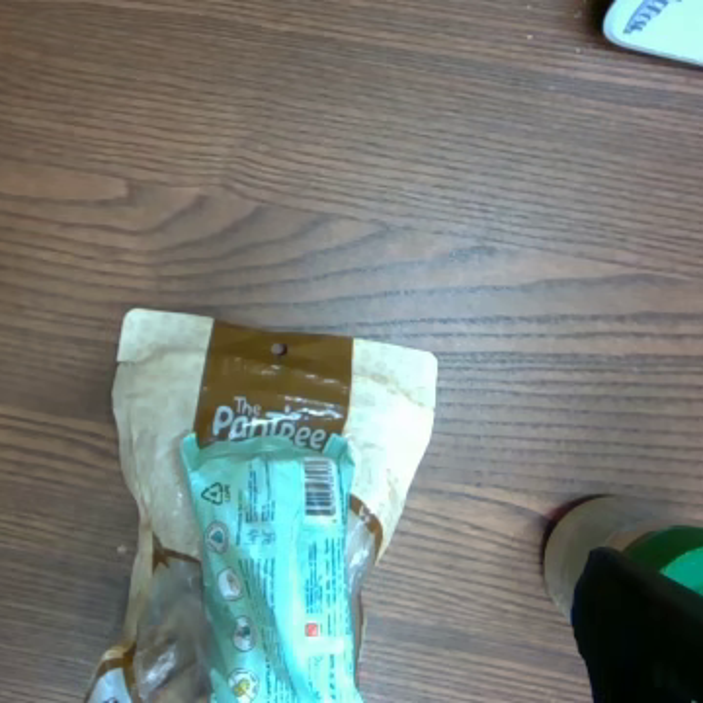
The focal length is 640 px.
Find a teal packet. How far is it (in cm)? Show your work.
Pixel: (268, 485)
Edge pixels: (202, 571), (345, 567)
Size in pixels = √((345 - 202)² + (571 - 567)²) = 143 px
Physical size ≈ 6.0 cm
Depth = focal length · physical size / size in pixels = 640 · 6.0 / 143 = 26.9 cm
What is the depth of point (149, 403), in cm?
29.2
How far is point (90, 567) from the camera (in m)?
0.316
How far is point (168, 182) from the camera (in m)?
0.318
